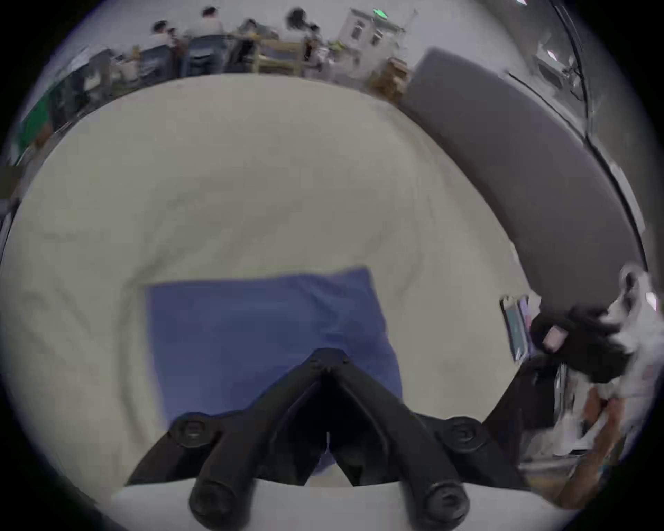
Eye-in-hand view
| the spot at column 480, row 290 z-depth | 33 cm |
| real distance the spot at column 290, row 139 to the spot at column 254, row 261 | 29 cm |
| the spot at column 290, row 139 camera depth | 35 cm |
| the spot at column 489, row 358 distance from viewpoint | 26 cm |
